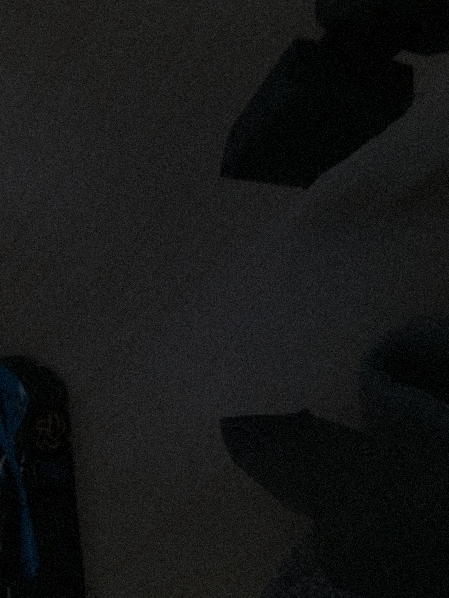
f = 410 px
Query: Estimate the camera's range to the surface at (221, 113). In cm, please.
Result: 14.8 cm
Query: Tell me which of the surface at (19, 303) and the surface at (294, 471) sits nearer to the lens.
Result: the surface at (294, 471)
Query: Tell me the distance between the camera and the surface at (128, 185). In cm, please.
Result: 16.8 cm
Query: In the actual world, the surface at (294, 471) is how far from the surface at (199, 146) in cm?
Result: 12.2 cm
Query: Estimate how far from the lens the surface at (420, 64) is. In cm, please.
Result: 11.7 cm
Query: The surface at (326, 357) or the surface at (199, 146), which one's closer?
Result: the surface at (326, 357)
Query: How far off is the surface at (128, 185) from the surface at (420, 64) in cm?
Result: 10.7 cm
